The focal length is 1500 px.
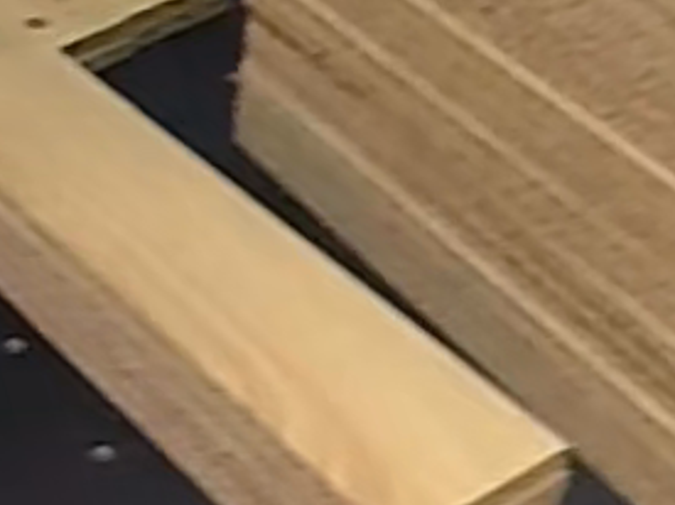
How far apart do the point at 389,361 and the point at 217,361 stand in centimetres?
6.8

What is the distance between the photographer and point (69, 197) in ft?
2.12

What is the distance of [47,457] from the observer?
0.61m

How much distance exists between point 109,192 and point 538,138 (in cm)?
18.6

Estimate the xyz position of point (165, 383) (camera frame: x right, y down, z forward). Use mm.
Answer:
(-70, 53, 608)

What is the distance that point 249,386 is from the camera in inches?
22.69

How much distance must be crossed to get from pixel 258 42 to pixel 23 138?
0.480 feet

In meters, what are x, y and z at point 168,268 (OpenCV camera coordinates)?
(-0.069, 0.007, 0.616)

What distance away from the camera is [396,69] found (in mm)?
689

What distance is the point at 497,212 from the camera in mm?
658

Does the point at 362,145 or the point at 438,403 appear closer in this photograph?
the point at 438,403

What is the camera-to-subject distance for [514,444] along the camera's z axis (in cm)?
56.2

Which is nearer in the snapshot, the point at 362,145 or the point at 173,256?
the point at 173,256

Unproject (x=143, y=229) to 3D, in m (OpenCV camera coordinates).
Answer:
(-0.082, -0.010, 0.633)

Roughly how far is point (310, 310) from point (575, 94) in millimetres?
139

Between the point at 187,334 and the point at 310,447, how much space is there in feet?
0.23

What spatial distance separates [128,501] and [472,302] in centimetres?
18.5

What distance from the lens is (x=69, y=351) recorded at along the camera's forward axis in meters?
0.65

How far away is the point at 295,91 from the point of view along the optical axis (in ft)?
2.47

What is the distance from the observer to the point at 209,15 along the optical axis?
902 mm
